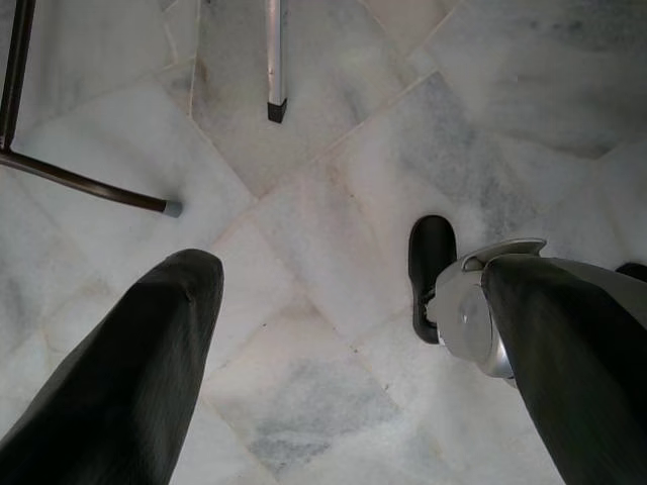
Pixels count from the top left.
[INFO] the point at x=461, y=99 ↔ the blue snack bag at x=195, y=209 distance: not in the image
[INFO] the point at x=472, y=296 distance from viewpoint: 336mm
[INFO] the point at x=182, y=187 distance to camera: 632mm
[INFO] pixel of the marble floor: x=334, y=163
